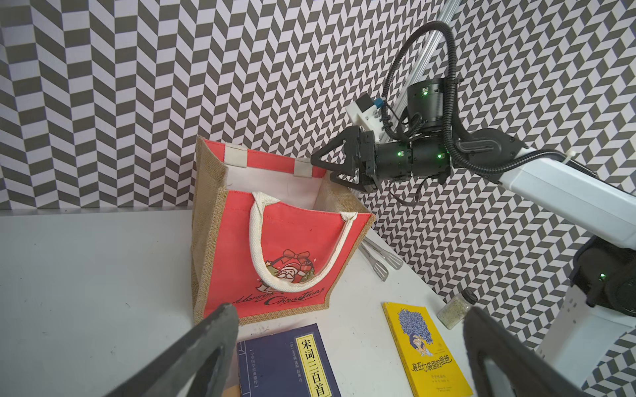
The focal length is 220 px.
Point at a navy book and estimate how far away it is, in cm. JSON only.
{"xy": [283, 363], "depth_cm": 35.1}
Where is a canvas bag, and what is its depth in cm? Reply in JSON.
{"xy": [283, 208], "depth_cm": 29.6}
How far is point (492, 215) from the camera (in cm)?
67.3
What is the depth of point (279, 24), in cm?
47.2
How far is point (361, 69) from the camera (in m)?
0.67
